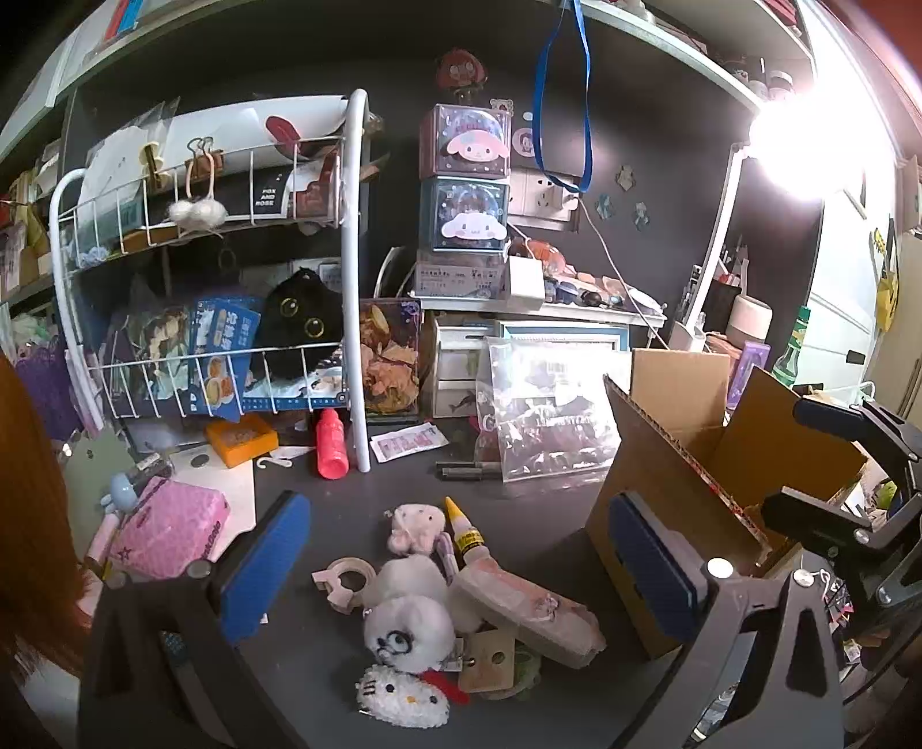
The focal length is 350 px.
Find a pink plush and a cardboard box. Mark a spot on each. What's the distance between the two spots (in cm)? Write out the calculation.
Pink plush: pixel (416, 527), depth ≈ 27.9 cm
Cardboard box: pixel (674, 461), depth ≈ 16.0 cm
Offset across the image ≈ 16.9 cm
Depth offset = 27.9 − 16.0 = 11.9 cm
Straight-line distance = √(offset across the image² + depth offset²) = √(16.9² + 11.9²) = 20.7 cm
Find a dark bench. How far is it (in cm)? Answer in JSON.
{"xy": [322, 495], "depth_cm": 32.4}
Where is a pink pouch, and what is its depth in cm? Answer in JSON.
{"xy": [527, 602], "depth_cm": 20.6}
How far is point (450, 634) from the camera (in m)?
0.174
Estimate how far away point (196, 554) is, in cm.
20.5
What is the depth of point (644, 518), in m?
0.088
